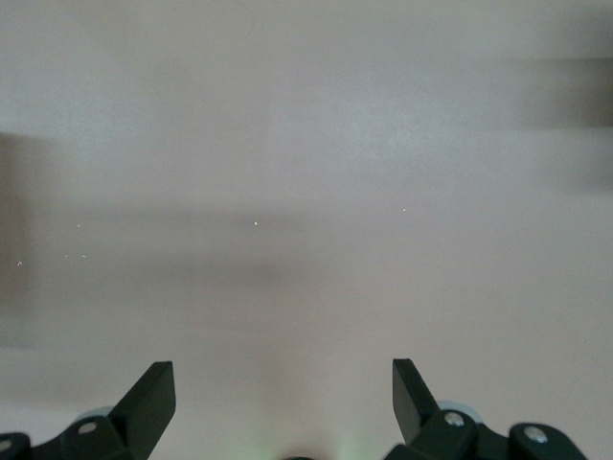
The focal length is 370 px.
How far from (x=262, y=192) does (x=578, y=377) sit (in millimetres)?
639

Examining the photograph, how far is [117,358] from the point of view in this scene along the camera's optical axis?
69.7 cm

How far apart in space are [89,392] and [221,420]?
0.26 m

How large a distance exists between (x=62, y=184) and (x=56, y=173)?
2.0cm

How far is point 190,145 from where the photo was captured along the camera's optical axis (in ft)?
2.00

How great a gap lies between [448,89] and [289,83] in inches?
9.70

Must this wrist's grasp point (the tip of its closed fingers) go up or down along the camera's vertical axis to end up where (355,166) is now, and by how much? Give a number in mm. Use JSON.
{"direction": "up", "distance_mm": 165}

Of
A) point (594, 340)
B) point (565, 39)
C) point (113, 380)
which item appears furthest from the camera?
point (113, 380)

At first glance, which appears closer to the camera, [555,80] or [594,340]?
[555,80]

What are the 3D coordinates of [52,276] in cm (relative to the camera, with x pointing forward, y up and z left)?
(67.0, -8.2, 46.9)

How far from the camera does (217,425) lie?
71.3 centimetres

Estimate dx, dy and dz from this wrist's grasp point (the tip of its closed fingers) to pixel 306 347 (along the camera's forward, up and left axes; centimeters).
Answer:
(50.4, -14.9, -0.7)

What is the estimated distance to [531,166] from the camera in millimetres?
583

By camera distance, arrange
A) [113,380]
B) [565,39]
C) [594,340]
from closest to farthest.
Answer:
[565,39] → [594,340] → [113,380]

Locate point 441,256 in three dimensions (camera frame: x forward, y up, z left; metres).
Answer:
(0.620, -0.042, -0.222)

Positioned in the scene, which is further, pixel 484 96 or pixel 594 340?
pixel 594 340

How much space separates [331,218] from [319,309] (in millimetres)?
163

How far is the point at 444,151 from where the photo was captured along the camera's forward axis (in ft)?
1.93

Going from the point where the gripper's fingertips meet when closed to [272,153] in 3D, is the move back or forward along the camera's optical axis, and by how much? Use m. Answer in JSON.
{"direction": "forward", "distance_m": 0.440}

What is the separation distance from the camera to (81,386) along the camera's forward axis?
2.341 ft

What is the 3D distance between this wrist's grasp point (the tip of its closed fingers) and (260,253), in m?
0.48

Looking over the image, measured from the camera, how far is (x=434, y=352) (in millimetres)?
655

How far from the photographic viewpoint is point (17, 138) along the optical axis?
62.2 cm

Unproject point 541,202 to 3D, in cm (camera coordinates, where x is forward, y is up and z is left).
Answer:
(59.3, 4.6, -37.5)

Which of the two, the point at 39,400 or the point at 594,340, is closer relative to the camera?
the point at 594,340

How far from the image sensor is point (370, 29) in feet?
1.83

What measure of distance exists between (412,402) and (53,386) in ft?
2.75
